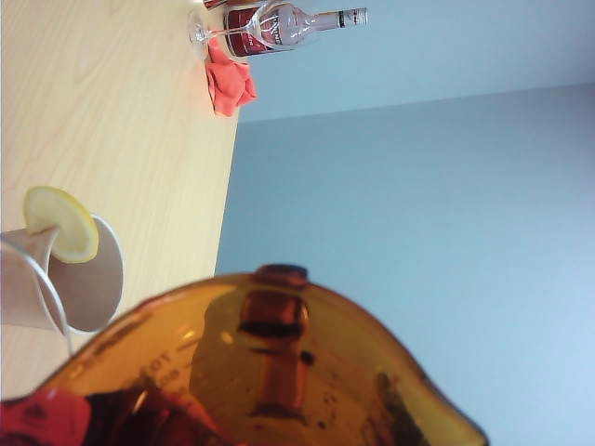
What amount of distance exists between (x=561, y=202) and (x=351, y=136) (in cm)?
108.3

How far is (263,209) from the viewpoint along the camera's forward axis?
7.279ft

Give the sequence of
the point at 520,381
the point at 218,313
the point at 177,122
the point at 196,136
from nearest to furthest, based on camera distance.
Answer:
the point at 218,313 → the point at 177,122 → the point at 196,136 → the point at 520,381

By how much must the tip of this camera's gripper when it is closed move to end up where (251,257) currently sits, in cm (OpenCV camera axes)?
(-24.4, 14.1, 197.9)

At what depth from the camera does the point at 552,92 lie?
2234 mm

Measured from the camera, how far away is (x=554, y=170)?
6.548 feet

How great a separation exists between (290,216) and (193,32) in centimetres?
149.0

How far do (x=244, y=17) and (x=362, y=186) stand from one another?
4.633 feet

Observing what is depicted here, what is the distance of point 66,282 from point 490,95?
2.468m

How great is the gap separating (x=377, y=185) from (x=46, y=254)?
6.592 ft

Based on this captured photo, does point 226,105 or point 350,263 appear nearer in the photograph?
point 226,105

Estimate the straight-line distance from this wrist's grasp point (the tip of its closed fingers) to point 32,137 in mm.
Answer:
350

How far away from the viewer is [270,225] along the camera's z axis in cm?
215.5

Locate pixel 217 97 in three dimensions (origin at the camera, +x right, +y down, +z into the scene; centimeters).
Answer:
(-15.5, -22.5, 76.6)

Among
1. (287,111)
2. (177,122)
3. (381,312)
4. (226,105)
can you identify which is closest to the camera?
(177,122)

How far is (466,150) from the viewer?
2.169 metres

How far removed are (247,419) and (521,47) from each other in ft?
7.920

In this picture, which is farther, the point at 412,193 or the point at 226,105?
the point at 412,193

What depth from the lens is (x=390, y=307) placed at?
5.929 feet

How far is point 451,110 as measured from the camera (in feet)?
7.681

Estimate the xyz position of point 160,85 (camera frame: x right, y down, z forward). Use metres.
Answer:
(-0.194, -0.186, 0.578)

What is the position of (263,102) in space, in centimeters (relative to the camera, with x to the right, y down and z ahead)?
(-22.9, -69.4, 246.6)

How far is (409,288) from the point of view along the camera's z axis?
1834 millimetres

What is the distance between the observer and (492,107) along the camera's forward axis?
2.286m

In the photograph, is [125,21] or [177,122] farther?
[177,122]

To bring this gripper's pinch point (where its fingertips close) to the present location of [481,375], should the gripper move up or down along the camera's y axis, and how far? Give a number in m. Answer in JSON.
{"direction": "down", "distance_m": 0.543}

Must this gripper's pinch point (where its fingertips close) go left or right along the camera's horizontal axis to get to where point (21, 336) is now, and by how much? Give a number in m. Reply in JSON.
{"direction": "left", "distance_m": 0.207}
